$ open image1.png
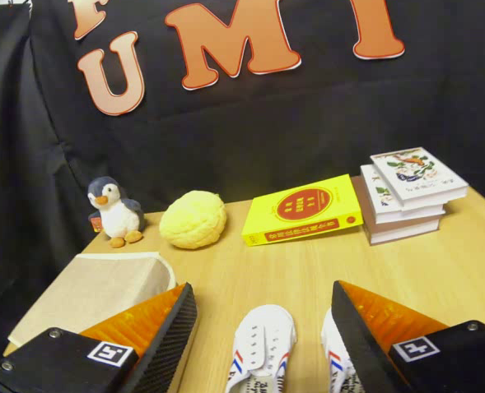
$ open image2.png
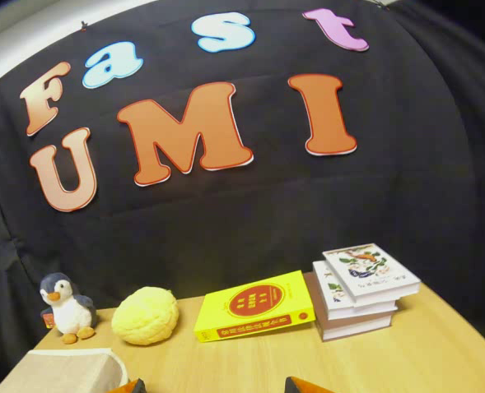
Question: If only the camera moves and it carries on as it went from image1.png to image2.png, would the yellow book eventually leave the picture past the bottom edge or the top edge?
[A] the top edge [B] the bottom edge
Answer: B

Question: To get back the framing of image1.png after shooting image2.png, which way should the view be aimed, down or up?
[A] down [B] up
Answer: A

